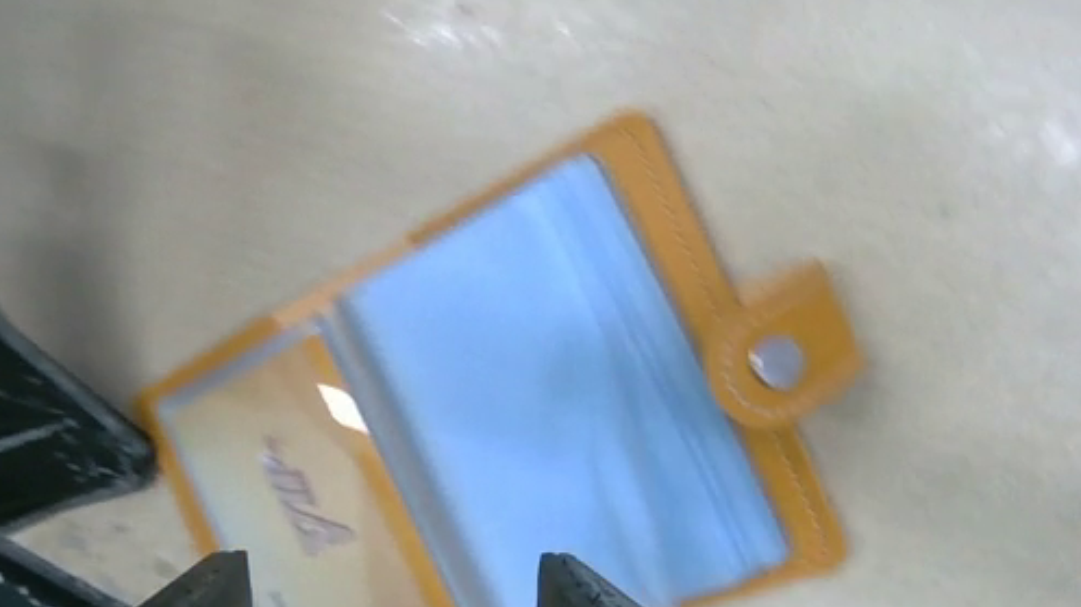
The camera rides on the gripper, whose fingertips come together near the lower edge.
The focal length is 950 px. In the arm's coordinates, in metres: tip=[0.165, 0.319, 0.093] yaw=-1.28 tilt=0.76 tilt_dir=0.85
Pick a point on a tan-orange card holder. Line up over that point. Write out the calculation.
Tan-orange card holder: at (286, 479)
Where the gripper would land: (540, 481)
Error right in the picture: about -0.073 m
Error up in the picture: about -0.010 m
Picture right, in the arm's axes = (cos(yaw), sin(yaw)) = (cos(-1.28), sin(-1.28)) = (0.287, -0.958)
Picture up, in the arm's axes = (-sin(yaw), cos(yaw)) = (0.958, 0.287)
Move = error right * picture right + error up * picture up = -0.073 * (0.287, -0.958) + (-0.010) * (0.958, 0.287) = (-0.031, 0.067) m
New position = tip + move = (0.165, 0.319) + (-0.031, 0.067) = (0.134, 0.386) m
Distance to move = sqrt((-0.031)^2 + 0.067^2) = 0.074 m
Already lined up (within 0.02 m)? 0.074 >= 0.02, so no
